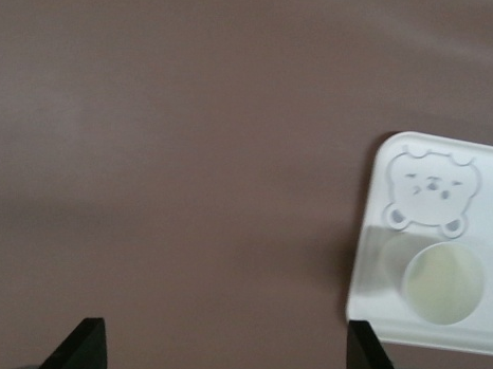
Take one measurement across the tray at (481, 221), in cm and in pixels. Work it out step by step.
True size ≈ 22.5 cm
Edges: (464, 351), (491, 147)
Size in pixels = √((491 - 464)² + (351 - 147)²) = 206 px
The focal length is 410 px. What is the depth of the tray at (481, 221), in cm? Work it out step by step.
Depth = focal length × true size / size in pixels = 410 × 22.5 / 206 = 44.8 cm
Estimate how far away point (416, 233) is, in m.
0.434
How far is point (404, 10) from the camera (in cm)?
41.4
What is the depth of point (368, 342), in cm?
13.1
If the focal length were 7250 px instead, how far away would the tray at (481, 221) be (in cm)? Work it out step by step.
Depth = focal length × true size / size in pixels = 7250 × 22.5 / 206 = 791.9 cm
